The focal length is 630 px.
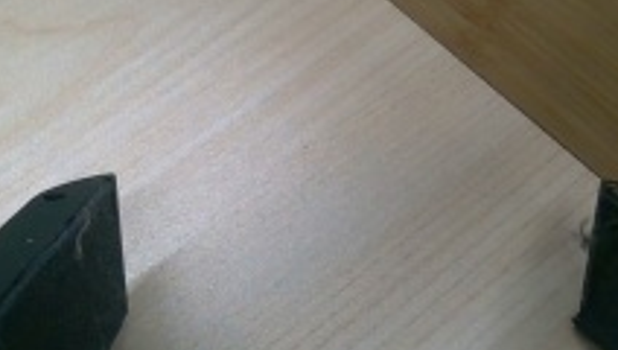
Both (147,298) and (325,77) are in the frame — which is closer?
(147,298)

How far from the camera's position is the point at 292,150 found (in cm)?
11.6

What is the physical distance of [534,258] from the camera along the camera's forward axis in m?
0.107

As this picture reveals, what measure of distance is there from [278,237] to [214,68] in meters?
0.039

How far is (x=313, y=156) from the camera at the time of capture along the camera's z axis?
0.116m

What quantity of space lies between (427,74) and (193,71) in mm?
46

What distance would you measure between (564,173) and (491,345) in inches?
1.42

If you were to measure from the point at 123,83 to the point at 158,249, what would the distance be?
0.037m

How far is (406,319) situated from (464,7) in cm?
5.9

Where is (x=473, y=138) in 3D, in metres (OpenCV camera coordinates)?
(0.031, -0.007, 0.118)

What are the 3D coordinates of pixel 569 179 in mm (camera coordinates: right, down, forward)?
(47, 1, 115)

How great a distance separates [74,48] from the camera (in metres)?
0.128

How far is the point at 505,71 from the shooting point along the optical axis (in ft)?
0.390

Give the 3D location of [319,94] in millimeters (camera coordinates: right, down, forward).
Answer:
(2, -16, 123)

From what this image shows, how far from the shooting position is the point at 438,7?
0.407 feet

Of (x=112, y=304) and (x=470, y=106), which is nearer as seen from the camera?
(x=112, y=304)

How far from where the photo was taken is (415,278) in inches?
4.12

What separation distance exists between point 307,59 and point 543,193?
0.052 metres

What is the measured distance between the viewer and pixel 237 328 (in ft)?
0.328

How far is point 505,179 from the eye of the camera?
114mm

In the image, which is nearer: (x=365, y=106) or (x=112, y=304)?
(x=112, y=304)
